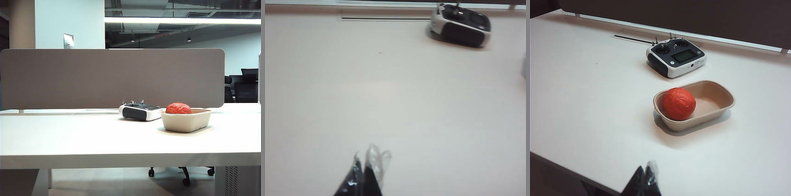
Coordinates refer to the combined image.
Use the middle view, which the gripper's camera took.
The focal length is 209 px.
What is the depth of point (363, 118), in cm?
29.8
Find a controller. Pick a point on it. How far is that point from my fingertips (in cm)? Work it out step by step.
Where the fingertips would meet: pixel (361, 169), depth ~ 9.5 cm
Controller: pixel (459, 24), depth ~ 50.6 cm
Forward = object depth - fingertip depth = 50.6 - 9.5 = 41.1 cm
Right of the fingertips ~ 19.6 cm
Down from the fingertips ~ -18.5 cm
Total distance = sqrt(forward**2 + right**2 + down**2) = sqrt(41.1**2 + 19.6**2 + (-18.5)**2) = 49.1 cm
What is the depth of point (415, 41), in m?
0.53
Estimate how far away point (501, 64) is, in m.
0.46
